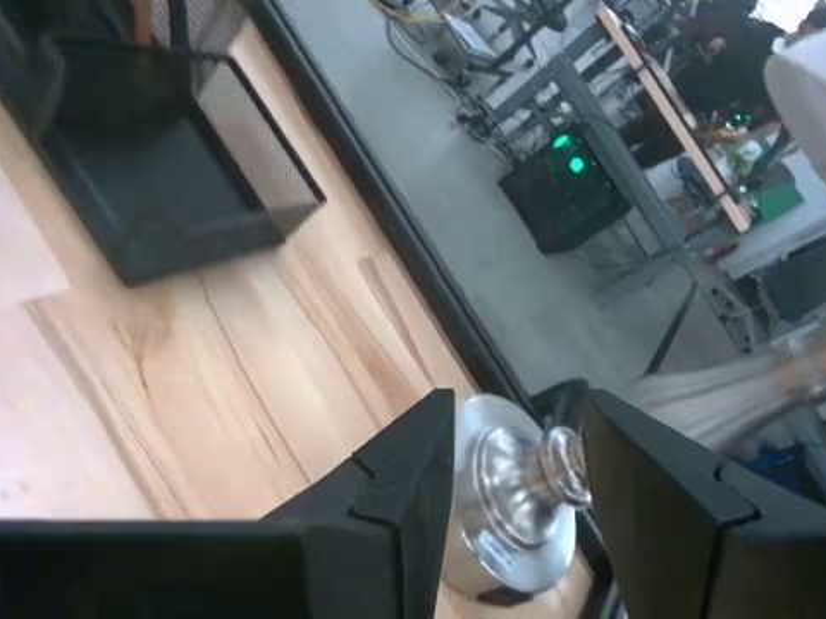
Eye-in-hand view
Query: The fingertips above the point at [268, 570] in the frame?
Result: Yes.
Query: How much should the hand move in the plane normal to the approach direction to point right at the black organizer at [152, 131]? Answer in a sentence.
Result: Getting the TCP in line with the black organizer at [152, 131] takes 19.1 centimetres to the left and 4.1 centimetres up.
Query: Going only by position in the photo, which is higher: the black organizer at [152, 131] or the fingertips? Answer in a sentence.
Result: In the photo, the black organizer at [152, 131] appears higher than the fingertips.
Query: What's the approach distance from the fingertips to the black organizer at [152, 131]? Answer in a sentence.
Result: Only counting the approach direction, the black organizer at [152, 131] is forward of the fingertip plane by 23.8 centimetres.
